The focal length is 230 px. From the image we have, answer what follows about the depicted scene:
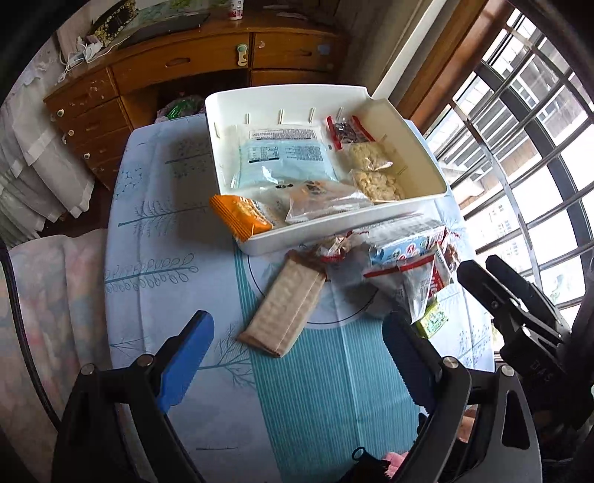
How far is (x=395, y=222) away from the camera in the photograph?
0.30 metres

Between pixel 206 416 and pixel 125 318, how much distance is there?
0.547ft

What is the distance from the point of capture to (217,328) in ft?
0.85

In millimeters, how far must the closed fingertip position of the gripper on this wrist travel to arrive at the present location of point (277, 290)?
144

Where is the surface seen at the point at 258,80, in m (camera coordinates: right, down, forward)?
(-0.135, -0.628, 0.661)

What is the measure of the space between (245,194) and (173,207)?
4.33 inches

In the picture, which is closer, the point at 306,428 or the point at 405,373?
the point at 405,373

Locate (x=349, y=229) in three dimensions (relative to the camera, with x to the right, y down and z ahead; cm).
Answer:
(7.2, -3.0, 30.0)

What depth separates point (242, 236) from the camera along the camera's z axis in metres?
0.19

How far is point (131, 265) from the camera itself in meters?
0.26

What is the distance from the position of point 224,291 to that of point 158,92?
1226mm

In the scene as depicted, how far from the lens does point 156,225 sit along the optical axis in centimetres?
28.3

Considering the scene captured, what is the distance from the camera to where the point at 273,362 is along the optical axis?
257mm

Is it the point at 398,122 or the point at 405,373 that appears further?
the point at 398,122

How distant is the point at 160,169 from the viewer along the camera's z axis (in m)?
0.31

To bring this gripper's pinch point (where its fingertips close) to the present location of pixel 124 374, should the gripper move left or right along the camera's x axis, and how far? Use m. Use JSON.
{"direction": "left", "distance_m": 0.064}

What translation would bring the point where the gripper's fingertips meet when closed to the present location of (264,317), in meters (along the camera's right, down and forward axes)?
(-0.036, 0.043, 0.129)

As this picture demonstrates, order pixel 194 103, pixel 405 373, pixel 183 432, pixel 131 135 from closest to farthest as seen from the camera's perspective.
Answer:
pixel 405 373
pixel 183 432
pixel 131 135
pixel 194 103

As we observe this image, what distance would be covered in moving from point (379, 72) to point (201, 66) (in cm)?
57.5

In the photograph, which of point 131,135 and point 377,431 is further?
point 131,135

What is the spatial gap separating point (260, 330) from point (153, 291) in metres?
0.15

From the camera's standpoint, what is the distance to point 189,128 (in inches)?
13.54

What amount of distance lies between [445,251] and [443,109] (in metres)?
0.59

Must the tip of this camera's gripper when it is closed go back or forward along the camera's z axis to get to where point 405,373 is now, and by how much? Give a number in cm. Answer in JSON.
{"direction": "back", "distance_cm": 5.1}

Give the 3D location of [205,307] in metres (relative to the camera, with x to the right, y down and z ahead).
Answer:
(-0.112, 0.069, 0.264)

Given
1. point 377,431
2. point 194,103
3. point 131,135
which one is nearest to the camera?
point 377,431

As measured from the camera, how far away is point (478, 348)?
1.009 feet
